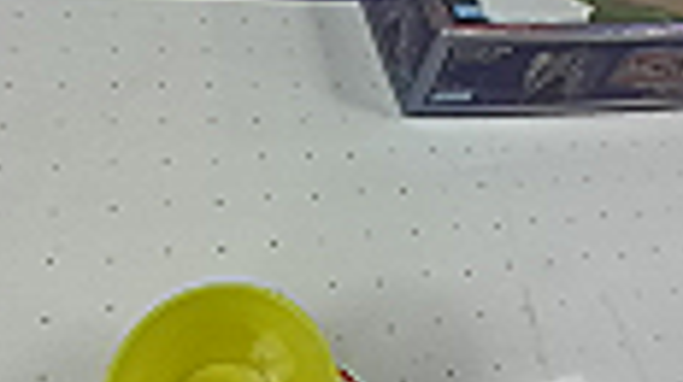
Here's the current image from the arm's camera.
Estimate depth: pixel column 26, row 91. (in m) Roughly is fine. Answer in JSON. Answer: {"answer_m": 0.29}
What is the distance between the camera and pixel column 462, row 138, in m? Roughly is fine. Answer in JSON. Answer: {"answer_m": 0.33}
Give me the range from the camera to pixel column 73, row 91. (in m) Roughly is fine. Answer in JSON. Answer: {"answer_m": 0.29}
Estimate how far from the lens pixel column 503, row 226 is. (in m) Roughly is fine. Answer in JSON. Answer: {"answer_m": 0.30}
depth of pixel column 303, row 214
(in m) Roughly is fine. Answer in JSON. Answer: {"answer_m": 0.28}
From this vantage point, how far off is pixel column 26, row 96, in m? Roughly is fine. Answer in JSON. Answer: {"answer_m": 0.29}
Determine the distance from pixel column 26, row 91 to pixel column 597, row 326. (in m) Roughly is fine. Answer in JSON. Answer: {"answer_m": 0.33}
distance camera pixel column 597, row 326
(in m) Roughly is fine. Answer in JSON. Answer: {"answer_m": 0.28}
